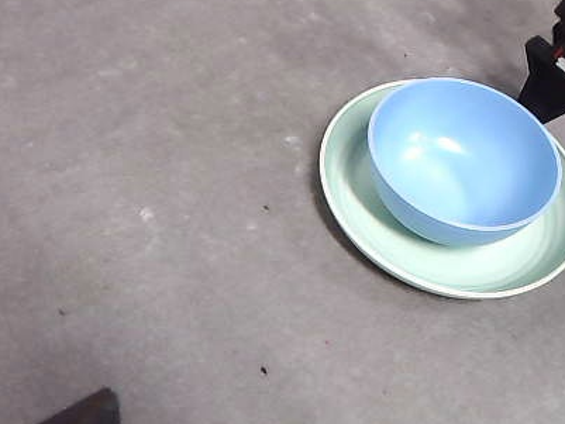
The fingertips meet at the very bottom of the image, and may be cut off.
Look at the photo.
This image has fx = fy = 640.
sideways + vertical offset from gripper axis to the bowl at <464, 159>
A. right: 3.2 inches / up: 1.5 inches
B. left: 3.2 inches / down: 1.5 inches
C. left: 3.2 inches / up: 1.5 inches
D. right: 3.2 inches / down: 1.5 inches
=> D.
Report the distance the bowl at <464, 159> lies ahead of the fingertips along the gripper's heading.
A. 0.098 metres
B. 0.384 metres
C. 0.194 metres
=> B.
